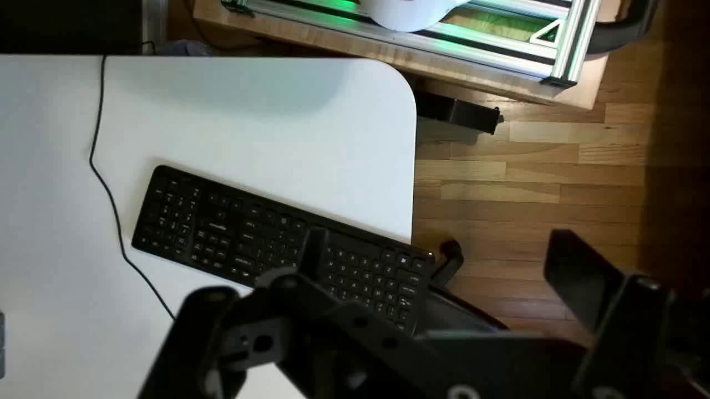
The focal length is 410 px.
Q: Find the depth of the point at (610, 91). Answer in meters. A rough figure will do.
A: The point at (610, 91) sits about 1.34 meters away.
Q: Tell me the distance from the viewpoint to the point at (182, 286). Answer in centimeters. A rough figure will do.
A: Looks like 66 centimeters.
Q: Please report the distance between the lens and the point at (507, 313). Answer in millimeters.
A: It's about 1441 millimeters away.
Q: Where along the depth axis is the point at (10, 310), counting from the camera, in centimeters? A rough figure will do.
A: 69 centimeters.
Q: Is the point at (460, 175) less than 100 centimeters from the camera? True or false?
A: False.
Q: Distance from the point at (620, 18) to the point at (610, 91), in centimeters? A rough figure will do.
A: About 90 centimeters.
